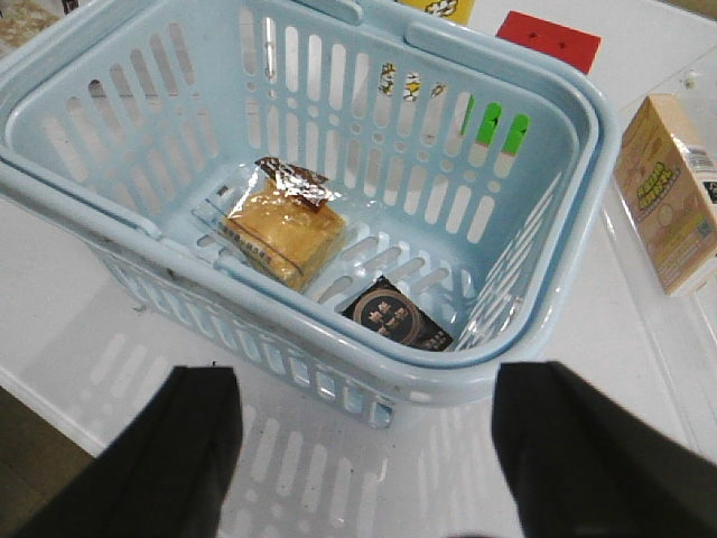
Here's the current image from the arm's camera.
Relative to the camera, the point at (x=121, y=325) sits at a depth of 42.3 centimeters.
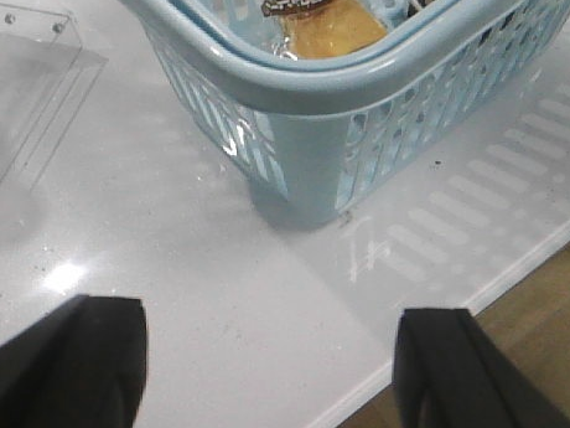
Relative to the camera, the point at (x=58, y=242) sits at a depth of 41.3 centimeters.
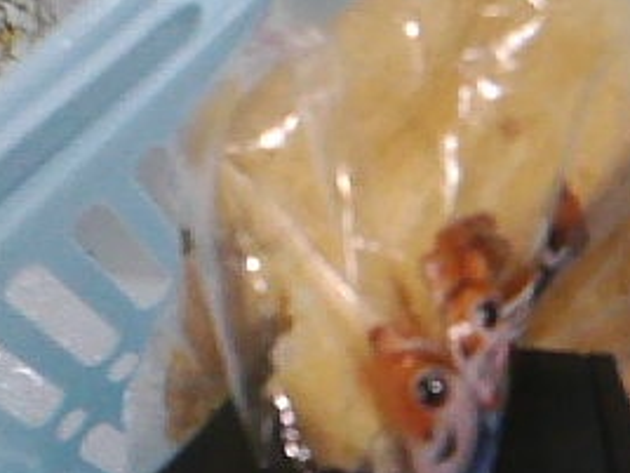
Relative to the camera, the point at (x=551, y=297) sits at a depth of 12.0 centimeters.
